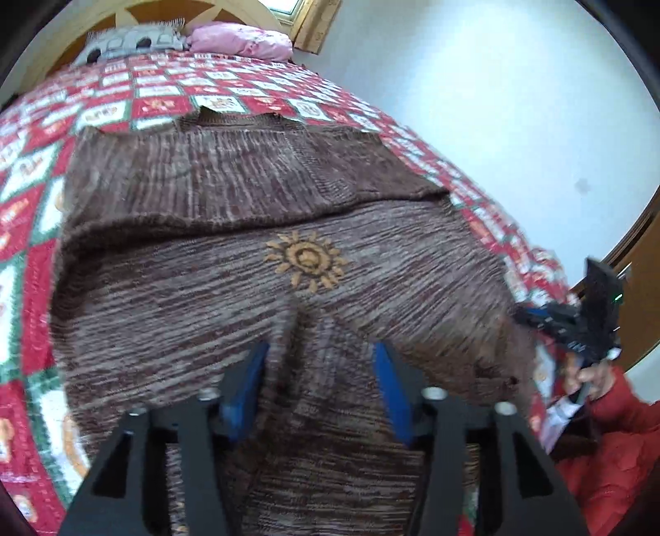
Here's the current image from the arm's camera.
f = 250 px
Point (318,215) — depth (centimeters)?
19.6 cm, roughly.
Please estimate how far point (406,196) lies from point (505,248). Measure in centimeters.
It comes to 24.7 cm.
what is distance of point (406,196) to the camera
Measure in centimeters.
It's roughly 26.3 cm from the lens.
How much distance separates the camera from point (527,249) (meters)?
0.452 m, roughly.
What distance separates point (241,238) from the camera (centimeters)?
The camera is 15.6 cm from point (241,238).
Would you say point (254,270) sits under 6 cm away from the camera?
No
